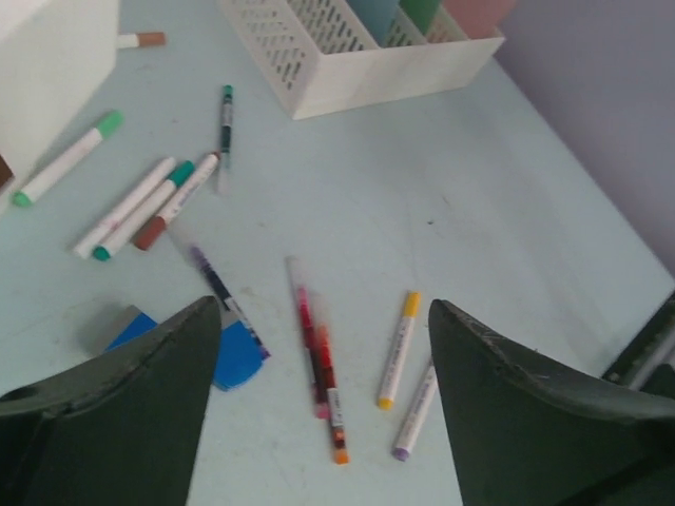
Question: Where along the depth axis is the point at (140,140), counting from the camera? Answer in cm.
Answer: Approx. 41.5 centimeters.

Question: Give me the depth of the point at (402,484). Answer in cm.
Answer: Approx. 37.1 centimeters.

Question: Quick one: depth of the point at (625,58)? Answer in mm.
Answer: Approx. 684 millimeters.

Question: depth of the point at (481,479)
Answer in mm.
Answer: Approx. 102 millimeters.

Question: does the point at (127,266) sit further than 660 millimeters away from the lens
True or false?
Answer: False.

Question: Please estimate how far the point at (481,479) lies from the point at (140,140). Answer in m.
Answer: Approx. 0.411 meters.

